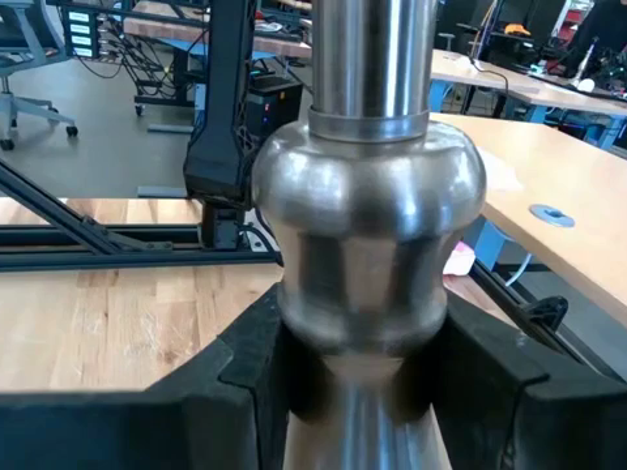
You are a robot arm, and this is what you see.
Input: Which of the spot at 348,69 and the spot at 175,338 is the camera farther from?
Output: I think the spot at 175,338.
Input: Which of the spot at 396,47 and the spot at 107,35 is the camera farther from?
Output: I think the spot at 107,35.
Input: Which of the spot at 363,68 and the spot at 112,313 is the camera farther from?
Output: I think the spot at 112,313.
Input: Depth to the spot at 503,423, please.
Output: That's 6.5 centimeters.
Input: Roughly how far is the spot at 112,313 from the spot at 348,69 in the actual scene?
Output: Roughly 46.7 centimeters in a straight line.
